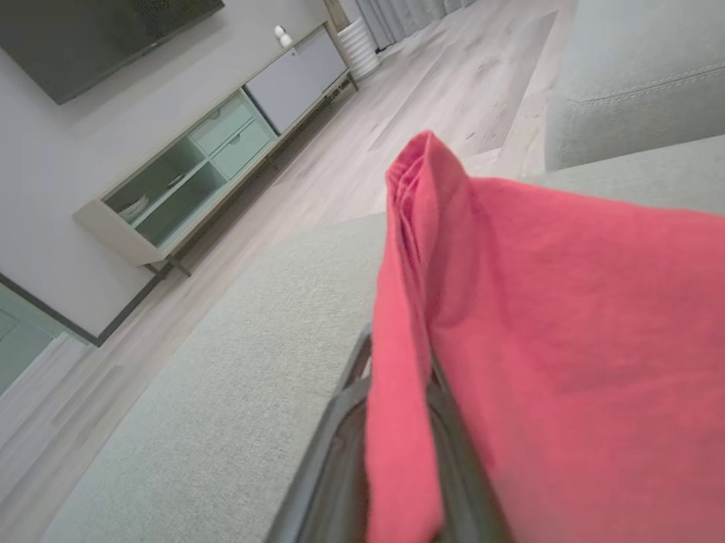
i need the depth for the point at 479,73 Roughly 1716 millimeters.
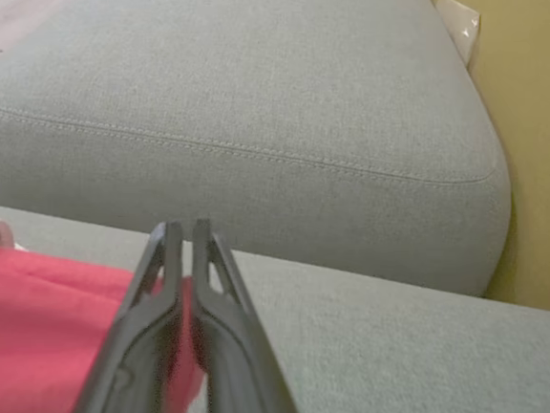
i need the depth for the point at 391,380 Roughly 232 millimeters.
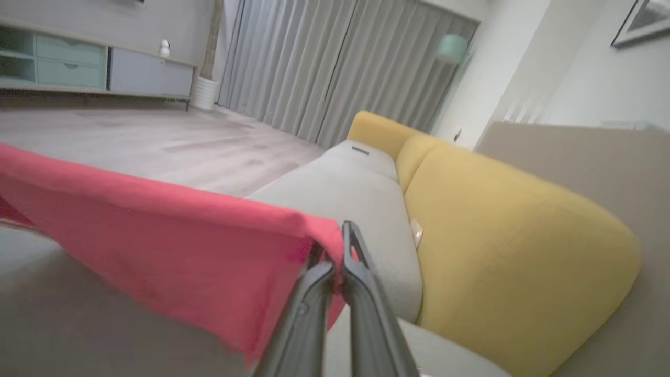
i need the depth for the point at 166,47 Roughly 2592 millimeters.
